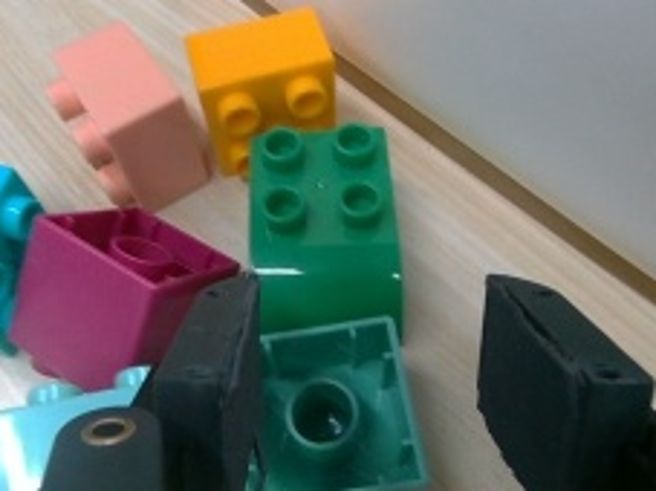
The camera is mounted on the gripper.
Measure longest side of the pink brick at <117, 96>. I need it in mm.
42 mm
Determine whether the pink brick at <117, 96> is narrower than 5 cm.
Yes
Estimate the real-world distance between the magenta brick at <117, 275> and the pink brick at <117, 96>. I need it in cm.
4.5 cm
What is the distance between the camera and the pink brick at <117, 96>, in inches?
5.4 in
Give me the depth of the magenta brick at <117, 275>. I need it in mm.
117 mm
